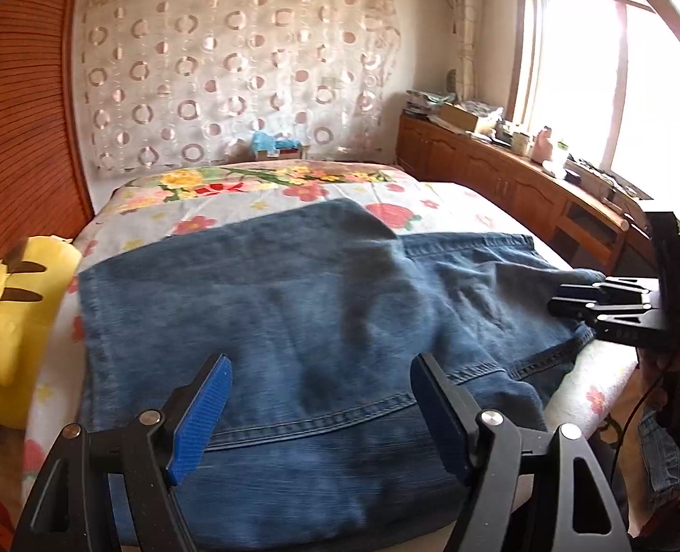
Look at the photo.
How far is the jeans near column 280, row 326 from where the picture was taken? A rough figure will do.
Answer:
about 19cm
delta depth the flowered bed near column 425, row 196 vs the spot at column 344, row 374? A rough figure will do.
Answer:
about 31cm
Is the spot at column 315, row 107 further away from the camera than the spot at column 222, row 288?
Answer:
yes
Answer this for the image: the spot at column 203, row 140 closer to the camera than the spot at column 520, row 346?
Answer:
no
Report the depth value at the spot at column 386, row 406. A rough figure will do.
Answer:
about 16cm
